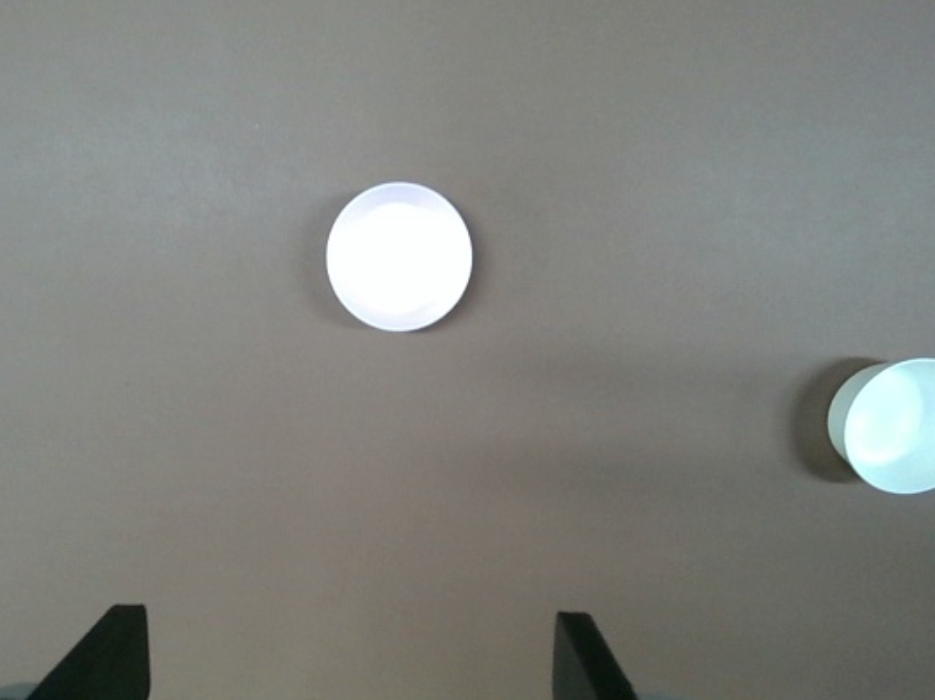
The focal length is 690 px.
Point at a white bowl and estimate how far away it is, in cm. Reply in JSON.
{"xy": [894, 414], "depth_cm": 60.1}
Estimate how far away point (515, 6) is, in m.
0.571
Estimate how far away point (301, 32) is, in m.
0.577
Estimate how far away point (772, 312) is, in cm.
60.9
